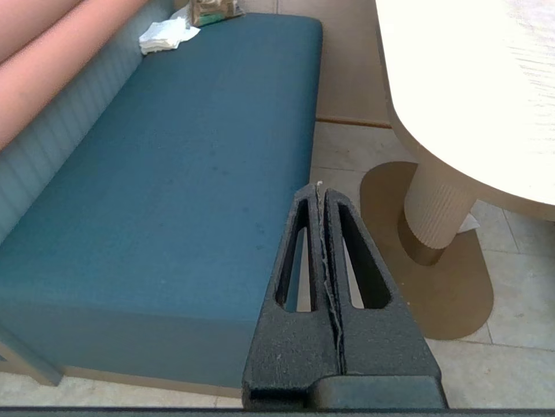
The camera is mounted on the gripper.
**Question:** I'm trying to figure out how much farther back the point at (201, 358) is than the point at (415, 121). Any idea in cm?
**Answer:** About 27.6 centimeters

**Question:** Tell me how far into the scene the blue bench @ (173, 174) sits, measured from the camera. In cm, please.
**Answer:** About 75.2 centimeters

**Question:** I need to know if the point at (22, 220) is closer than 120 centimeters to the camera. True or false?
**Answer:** True

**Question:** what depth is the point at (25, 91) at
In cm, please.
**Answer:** About 58.1 centimeters

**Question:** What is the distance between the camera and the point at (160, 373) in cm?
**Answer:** About 78.5 centimeters

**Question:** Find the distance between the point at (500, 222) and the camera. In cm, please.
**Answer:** About 130.1 centimeters

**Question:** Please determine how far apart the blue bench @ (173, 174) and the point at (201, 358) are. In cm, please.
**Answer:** About 35.6 centimeters

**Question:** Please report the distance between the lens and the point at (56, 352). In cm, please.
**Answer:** About 74.5 centimeters

